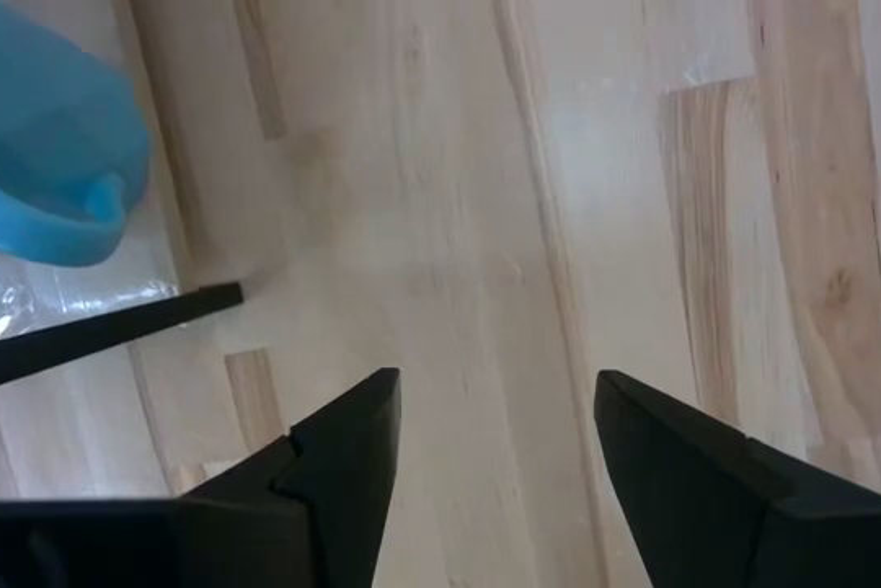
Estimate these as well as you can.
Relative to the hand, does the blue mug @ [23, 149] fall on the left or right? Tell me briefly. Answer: Left, I think.
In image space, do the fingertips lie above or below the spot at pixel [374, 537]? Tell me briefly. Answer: In the photo, the fingertips are above the spot at pixel [374, 537].
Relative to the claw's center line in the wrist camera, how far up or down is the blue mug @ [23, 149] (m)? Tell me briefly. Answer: 0.045 m up relative to the gripper axis.
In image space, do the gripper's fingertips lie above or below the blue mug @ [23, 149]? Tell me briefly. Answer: In the frame, the gripper's fingertips are below the blue mug @ [23, 149].
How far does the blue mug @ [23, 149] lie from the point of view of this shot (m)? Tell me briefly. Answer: 0.146 m or so.
